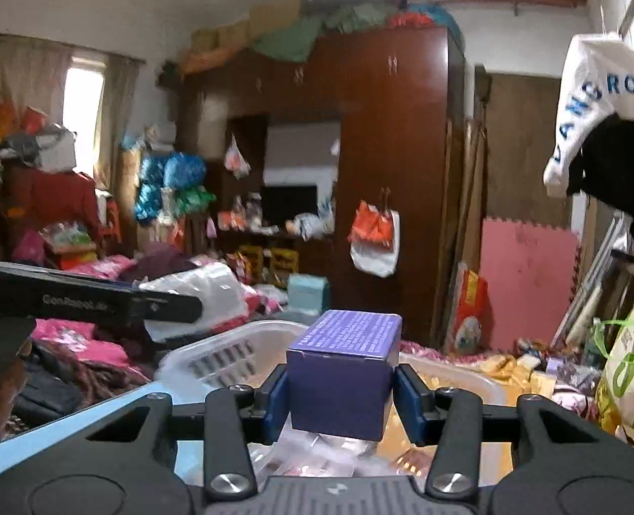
Prompt: Depth ordering question: the point at (429,293) in front of the point at (460,376) relative to the camera?
Response: no

Prompt: What's the camera's distance to the point at (601,147) (cm)?
Response: 88.6 centimetres

Prompt: What's the range from the camera to the point at (85,177) (cm)?
Response: 284.4 centimetres

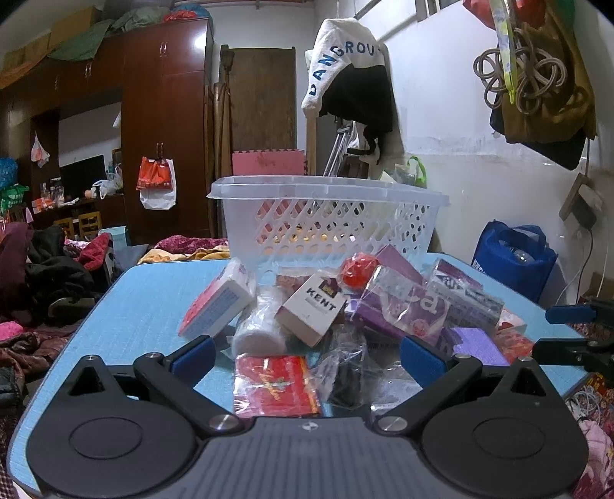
Prompt: Depth ordering question: the point at (415,333) in front of the point at (219,93) relative to the camera?
Response: yes

Prompt: What's the camera's distance to the point at (132,218) (cm)?
Response: 219.5 centimetres

Prompt: What's the range from the camera to the point at (415,151) (cm)?
Response: 118.7 centimetres

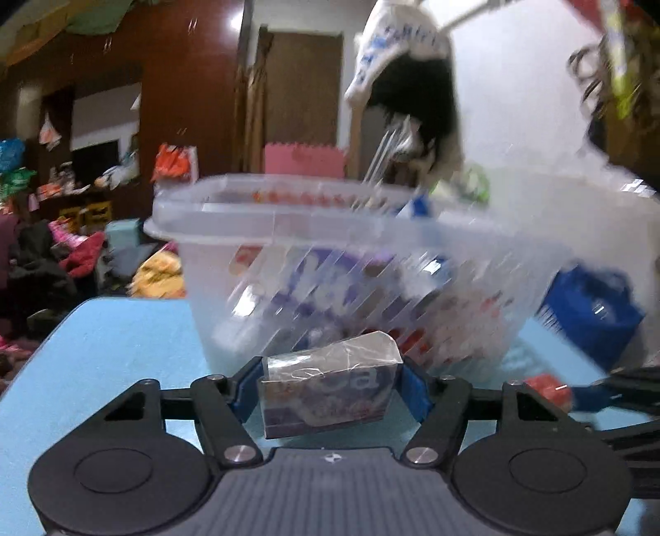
Prompt: Depth ordering question: the point at (572,320) in front of the point at (465,138) relative to the camera?
Response: yes

Prompt: What's the camera's distance to the point at (201,131) (cm)?
Response: 193.0 centimetres

Prompt: What's the range from the camera to the point at (379,388) (cm)?
Response: 13.5 centimetres

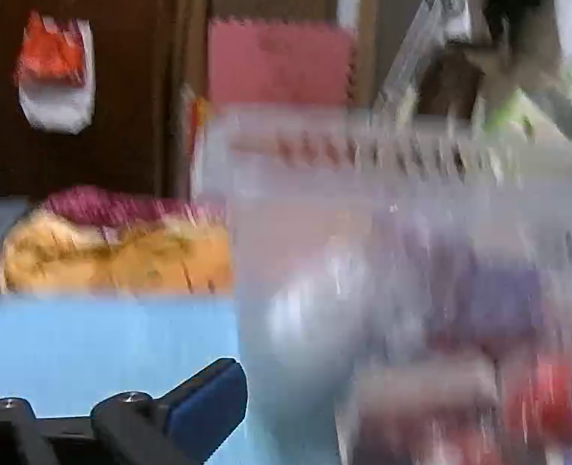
Prompt: Depth ordering question: the point at (91,222) in front of the point at (242,451) relative to the camera?
Response: no

Prompt: What's the camera's distance to the point at (416,1) (cm)?
Response: 225.4 centimetres

Prompt: What's the range from the camera to the point at (286,322) (cm)?
Response: 24.9 centimetres

